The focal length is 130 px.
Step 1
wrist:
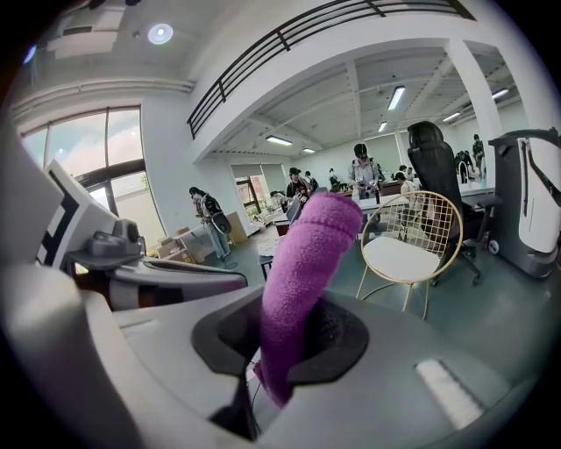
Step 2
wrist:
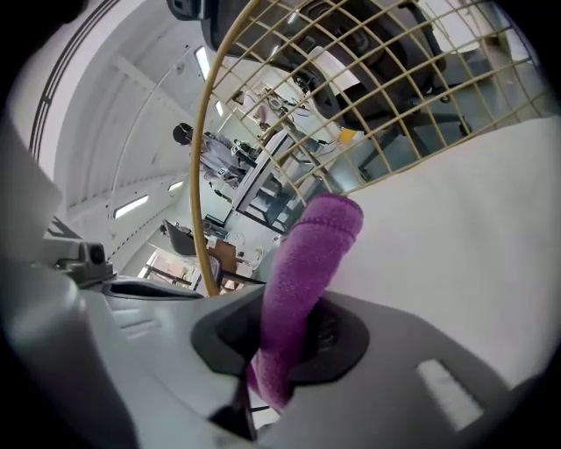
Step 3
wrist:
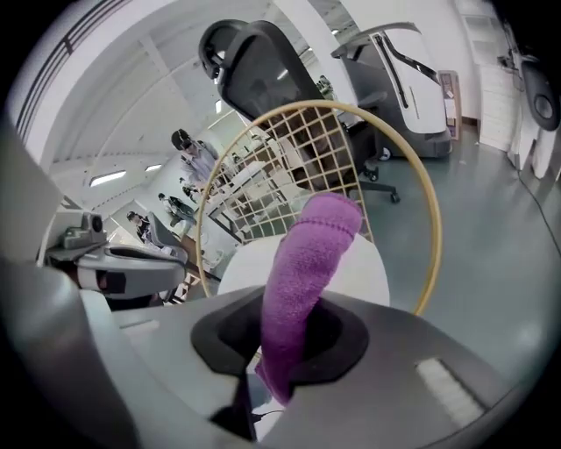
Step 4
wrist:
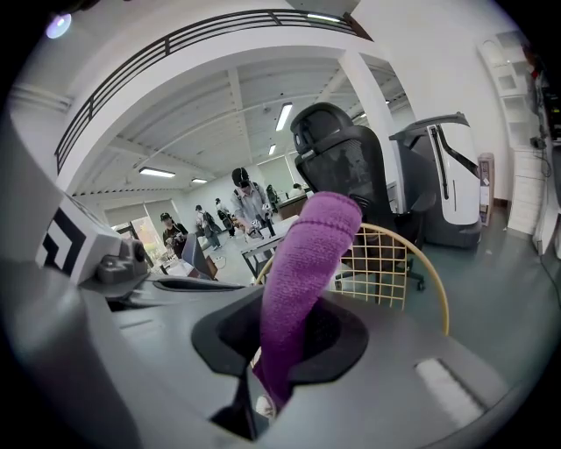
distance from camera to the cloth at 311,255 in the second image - 0.07m
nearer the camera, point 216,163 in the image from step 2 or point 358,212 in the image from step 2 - point 358,212 in the image from step 2
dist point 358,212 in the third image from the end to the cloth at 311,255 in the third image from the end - 0.04m
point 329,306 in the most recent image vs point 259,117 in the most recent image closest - point 329,306 in the most recent image
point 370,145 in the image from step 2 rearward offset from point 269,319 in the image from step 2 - 0.66m
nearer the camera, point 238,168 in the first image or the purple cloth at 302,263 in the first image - the purple cloth at 302,263 in the first image
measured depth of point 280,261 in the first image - 0.08m
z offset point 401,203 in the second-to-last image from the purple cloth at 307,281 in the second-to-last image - 0.59m
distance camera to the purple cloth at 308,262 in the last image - 0.07m
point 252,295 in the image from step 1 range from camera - 0.08m
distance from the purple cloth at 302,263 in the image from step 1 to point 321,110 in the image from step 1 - 3.83m
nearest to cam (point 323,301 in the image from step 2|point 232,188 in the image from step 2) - point 323,301 in the image from step 2
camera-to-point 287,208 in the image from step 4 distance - 2.96m
